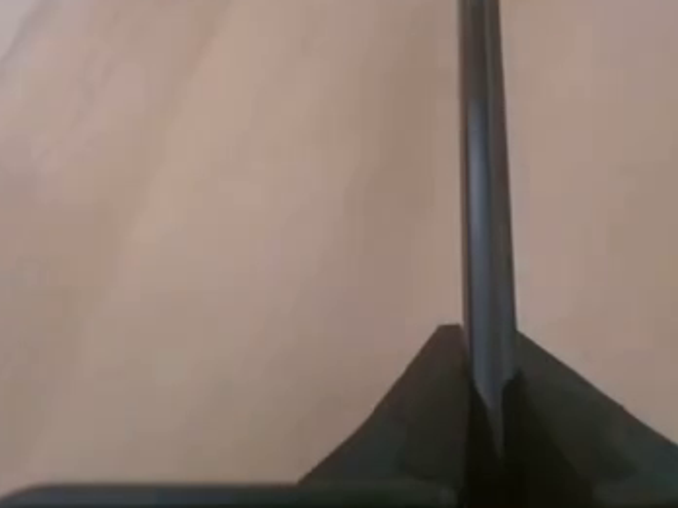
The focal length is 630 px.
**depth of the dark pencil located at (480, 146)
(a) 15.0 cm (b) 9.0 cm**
a

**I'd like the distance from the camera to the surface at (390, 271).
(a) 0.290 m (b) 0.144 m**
b

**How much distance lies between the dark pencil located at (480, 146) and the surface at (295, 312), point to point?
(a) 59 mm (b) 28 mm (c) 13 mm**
a

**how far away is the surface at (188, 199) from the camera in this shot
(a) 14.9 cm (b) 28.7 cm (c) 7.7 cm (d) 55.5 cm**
a

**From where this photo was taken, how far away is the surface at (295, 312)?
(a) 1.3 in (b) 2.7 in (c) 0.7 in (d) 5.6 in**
d

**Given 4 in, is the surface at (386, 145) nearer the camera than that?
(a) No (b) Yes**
a

